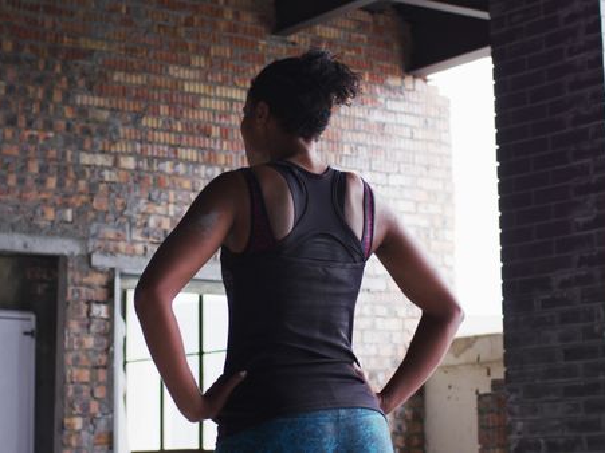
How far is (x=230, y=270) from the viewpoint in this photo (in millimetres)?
2342

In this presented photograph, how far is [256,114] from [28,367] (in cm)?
593

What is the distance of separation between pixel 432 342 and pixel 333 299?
434 mm

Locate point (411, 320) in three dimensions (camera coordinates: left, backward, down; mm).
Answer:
(-800, -9627, 696)

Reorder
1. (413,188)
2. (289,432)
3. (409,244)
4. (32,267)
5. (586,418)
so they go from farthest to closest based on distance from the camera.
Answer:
(413,188) → (32,267) → (586,418) → (409,244) → (289,432)

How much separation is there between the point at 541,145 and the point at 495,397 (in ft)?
12.5

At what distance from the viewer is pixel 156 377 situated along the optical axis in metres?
8.86

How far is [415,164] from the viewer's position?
9831mm

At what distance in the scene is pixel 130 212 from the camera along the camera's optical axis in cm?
846

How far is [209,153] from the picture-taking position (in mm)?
8880

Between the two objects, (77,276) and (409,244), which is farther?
(77,276)

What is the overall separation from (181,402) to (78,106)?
621 cm

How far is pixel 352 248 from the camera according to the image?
7.90 feet

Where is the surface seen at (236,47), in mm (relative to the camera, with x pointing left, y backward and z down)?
(459, -9102, -1250)

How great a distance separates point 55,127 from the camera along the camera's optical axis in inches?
324

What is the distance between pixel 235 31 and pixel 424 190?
1909mm

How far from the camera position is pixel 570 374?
5567 millimetres

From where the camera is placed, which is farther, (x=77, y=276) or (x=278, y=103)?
(x=77, y=276)

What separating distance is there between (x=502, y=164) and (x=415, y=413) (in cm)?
416

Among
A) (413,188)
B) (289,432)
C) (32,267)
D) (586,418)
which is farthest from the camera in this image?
(413,188)

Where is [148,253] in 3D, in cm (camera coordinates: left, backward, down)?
(100, -846, 18)

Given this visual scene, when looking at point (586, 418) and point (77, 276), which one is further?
point (77, 276)

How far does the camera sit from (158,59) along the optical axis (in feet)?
28.7
